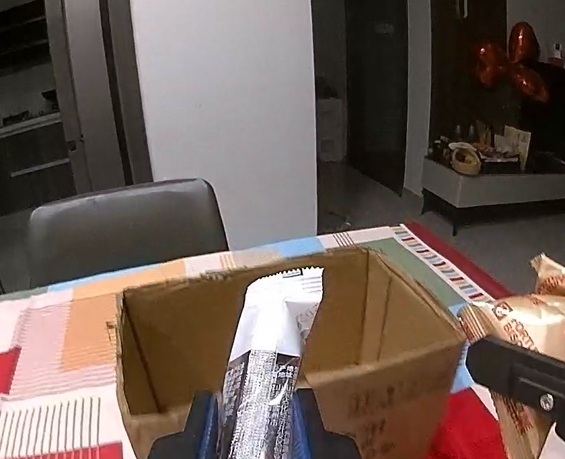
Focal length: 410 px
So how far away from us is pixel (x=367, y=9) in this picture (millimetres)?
2932mm
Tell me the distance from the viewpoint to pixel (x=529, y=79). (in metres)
2.190m
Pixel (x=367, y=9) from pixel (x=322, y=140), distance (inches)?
49.8in
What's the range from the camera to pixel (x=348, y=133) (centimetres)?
368.8cm
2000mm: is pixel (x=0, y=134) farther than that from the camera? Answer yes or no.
Yes
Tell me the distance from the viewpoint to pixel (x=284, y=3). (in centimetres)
126.8cm
